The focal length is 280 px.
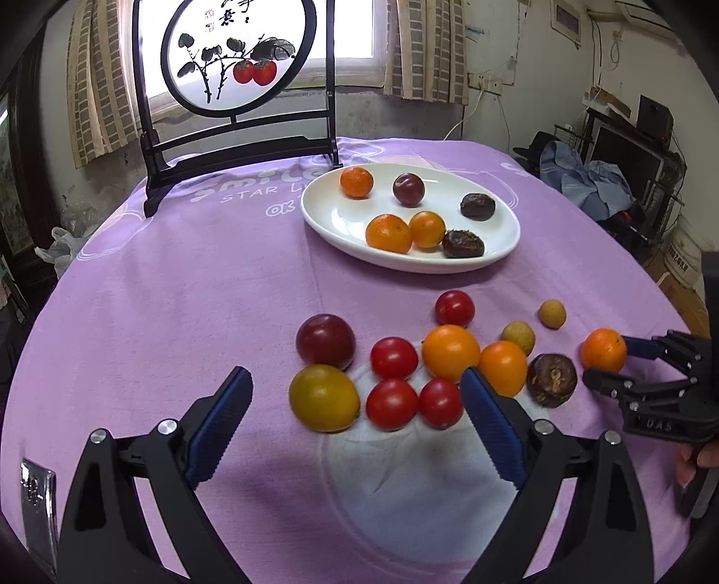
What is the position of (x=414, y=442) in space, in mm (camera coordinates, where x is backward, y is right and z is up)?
(-146, 35, -87)

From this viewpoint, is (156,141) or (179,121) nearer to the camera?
(156,141)

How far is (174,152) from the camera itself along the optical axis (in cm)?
84.4

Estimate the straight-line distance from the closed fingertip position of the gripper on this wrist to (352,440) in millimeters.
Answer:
53

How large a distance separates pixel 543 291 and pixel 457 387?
0.540ft

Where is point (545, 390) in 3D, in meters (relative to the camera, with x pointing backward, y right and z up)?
(-0.148, 0.129, -0.064)

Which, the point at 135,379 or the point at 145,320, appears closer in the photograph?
the point at 135,379

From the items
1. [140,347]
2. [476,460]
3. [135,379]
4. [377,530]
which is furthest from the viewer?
[140,347]

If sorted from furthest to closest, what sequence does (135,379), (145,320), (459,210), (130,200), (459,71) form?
(459,71) > (130,200) > (459,210) > (145,320) > (135,379)

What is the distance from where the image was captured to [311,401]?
136 mm

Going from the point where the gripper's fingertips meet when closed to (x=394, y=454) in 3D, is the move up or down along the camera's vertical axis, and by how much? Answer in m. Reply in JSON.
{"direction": "down", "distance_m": 0.057}

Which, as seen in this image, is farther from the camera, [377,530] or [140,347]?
[140,347]

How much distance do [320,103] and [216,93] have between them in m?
0.68

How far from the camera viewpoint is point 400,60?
68.8 cm

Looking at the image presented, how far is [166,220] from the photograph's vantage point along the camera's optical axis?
1.088 feet

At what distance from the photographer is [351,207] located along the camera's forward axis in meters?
0.33

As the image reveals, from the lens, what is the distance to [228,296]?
0.23 meters

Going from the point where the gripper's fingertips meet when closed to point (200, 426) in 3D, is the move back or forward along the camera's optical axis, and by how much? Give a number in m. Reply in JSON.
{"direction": "back", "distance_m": 0.061}

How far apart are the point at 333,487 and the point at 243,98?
0.51 meters

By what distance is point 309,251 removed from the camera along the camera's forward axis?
27.2cm

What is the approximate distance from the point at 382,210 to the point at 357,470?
28.4cm

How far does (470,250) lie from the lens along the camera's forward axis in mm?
239

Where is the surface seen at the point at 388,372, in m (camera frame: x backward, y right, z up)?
(-0.162, 0.020, -0.047)

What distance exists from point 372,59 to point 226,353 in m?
1.16

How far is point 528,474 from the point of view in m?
0.05

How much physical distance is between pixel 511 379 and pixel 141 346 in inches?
11.24

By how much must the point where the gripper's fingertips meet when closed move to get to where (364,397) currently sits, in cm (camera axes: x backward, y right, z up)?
(-3.8, 0.6, -3.0)
